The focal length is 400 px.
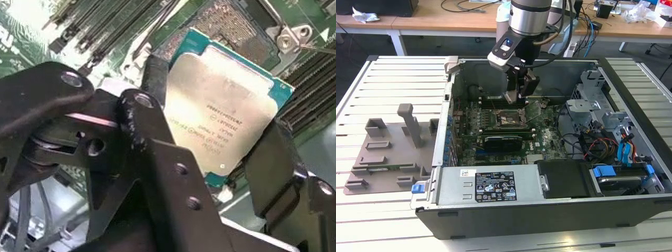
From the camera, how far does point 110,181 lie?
0.109 meters

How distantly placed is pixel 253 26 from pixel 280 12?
0.059ft

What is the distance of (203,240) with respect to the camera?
0.069m

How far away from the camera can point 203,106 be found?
0.471ft

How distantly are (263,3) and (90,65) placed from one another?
11.2 cm

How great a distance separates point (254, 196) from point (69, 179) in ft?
0.602

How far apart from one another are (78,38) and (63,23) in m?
0.012

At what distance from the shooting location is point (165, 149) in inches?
3.54

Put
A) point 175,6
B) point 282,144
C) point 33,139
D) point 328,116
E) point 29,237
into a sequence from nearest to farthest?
point 33,139
point 282,144
point 175,6
point 328,116
point 29,237

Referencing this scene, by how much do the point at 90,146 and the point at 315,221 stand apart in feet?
0.204

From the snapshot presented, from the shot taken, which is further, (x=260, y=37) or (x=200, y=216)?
(x=260, y=37)

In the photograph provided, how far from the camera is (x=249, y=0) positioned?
229 mm

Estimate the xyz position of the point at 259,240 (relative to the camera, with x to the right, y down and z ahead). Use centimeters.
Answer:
(2.1, 2.6, 8.9)

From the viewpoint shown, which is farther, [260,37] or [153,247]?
[260,37]

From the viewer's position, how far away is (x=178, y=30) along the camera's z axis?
0.779 feet

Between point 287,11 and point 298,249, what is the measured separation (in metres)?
0.175

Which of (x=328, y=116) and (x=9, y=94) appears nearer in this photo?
(x=9, y=94)

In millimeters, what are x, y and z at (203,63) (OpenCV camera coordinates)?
(12, -22, 137)

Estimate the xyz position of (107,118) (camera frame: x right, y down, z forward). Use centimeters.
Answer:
(-1.6, -0.2, 10.8)

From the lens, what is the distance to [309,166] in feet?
0.828

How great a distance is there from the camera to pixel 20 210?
0.239 metres

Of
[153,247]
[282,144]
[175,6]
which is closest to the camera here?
[153,247]

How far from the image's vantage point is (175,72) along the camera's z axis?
139 mm
